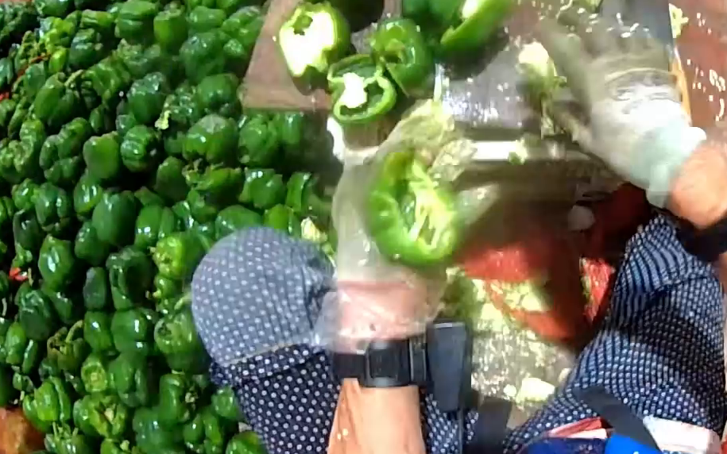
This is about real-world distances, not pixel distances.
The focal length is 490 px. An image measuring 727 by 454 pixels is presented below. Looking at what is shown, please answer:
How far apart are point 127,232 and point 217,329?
1.495 feet

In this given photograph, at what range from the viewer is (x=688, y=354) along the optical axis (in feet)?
1.31

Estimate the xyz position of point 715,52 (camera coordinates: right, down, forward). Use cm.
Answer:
(36.8, -21.1, 41.5)

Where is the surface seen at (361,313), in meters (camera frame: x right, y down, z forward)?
(-0.002, 0.061, 0.348)

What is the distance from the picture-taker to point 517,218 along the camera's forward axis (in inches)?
24.66

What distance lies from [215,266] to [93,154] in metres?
0.47

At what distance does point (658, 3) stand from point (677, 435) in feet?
1.52

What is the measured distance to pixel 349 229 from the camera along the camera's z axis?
1.146 feet

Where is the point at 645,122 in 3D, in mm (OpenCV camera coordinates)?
(167, -69, 259)

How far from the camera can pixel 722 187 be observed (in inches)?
9.36

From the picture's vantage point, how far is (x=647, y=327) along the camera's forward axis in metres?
0.43

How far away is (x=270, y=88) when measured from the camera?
0.49 metres

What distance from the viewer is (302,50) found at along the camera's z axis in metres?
0.46

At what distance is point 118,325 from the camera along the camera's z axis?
692 mm

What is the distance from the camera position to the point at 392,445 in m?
0.33
